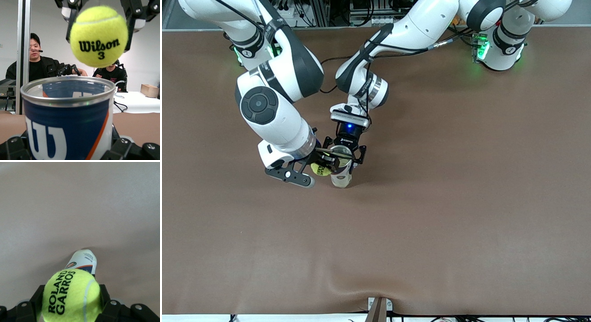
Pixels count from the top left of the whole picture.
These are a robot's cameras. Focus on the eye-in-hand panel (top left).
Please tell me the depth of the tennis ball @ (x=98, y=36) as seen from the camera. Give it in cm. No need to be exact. It's roughly 14cm from the lens.
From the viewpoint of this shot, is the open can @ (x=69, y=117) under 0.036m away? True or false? false
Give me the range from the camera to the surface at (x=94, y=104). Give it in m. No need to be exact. I'd estimate 0.09m.
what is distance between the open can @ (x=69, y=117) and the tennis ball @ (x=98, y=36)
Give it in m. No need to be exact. Straight line: 0.10m.
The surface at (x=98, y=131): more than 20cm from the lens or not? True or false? false
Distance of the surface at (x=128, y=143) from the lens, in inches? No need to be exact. I'd say 4in.
